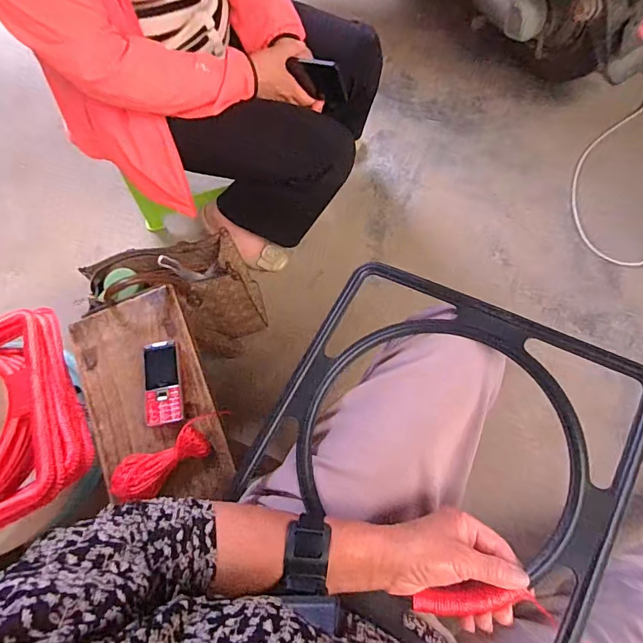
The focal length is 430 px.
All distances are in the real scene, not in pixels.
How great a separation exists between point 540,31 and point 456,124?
0.877 feet

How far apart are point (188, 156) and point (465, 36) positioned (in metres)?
0.868

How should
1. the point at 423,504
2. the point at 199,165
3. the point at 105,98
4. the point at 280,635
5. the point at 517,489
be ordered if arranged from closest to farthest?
the point at 280,635 → the point at 423,504 → the point at 105,98 → the point at 517,489 → the point at 199,165

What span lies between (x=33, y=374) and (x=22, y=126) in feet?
4.514

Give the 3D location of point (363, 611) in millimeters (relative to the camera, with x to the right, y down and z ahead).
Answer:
(37, 249, 363)

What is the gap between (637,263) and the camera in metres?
0.942

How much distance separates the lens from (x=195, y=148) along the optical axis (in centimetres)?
92.8

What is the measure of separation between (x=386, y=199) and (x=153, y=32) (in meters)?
0.620

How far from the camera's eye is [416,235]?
108.0cm

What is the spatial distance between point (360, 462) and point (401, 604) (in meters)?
0.126

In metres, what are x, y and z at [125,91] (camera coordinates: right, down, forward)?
(-0.282, -0.331, 0.649)

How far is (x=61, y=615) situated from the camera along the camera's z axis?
0.763 ft

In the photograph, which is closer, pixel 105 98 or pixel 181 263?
pixel 105 98

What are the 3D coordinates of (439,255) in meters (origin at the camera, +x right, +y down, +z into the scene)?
(0.289, -0.158, 1.049)

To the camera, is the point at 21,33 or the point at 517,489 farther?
the point at 517,489

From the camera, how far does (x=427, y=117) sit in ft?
3.921

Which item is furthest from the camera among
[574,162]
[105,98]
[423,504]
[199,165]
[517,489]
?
[574,162]

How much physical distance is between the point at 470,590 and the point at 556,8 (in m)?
1.224

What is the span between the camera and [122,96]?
65.2 cm

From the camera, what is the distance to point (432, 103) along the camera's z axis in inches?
47.59

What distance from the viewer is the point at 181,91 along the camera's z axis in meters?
0.697

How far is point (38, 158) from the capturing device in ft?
4.903

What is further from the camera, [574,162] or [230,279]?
[574,162]
